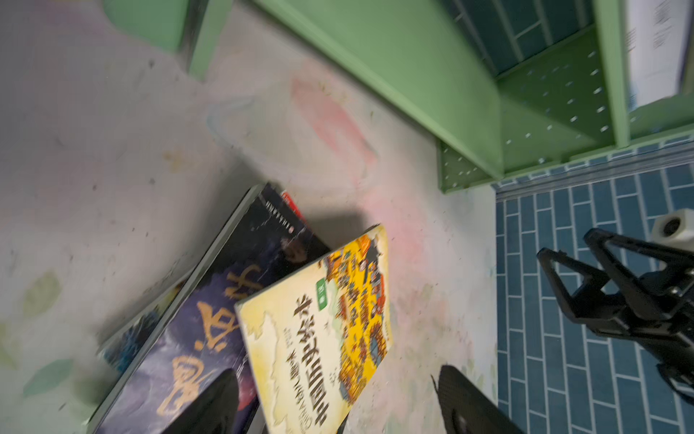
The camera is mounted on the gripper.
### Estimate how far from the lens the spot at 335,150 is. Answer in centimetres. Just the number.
35.7

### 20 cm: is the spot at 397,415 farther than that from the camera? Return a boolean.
True

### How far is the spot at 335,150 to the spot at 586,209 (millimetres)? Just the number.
764

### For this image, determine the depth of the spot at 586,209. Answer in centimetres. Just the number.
67.5

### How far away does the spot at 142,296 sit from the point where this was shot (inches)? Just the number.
7.9

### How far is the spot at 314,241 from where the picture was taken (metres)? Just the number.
0.280

